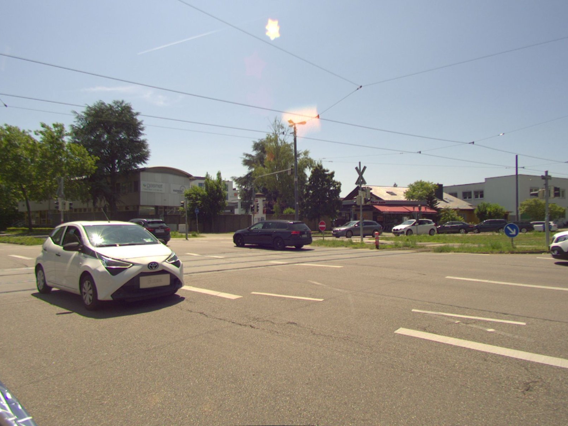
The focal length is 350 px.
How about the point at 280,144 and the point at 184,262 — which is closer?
the point at 184,262

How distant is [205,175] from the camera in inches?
1819

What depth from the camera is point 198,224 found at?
45.1 metres

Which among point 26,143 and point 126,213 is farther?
point 126,213

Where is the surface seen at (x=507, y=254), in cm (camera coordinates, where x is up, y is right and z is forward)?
(-157, 879, 1413)

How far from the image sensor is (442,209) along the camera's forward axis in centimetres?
5082

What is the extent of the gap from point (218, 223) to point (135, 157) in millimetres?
15365

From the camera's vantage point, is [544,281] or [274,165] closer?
[544,281]

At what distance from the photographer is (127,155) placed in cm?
4755

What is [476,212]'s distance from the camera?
54562 mm

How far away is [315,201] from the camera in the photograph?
42.3 m

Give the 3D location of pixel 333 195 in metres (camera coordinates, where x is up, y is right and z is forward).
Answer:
(1.97, 5.75, 41.75)

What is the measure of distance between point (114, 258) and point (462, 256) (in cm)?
1178

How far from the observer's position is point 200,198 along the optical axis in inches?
1751

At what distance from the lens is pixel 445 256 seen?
13496mm

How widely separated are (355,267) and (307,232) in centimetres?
665

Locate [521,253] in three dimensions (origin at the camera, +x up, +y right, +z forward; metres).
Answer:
(-1.56, 9.31, 14.08)

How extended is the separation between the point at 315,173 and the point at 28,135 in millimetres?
39230

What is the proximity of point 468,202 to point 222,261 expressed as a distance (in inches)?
2769

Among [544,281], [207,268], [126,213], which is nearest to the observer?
[544,281]

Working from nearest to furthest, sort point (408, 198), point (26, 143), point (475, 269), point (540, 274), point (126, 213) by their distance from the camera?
point (540, 274) → point (475, 269) → point (26, 143) → point (408, 198) → point (126, 213)

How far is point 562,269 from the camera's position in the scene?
960cm

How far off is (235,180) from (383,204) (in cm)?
3495
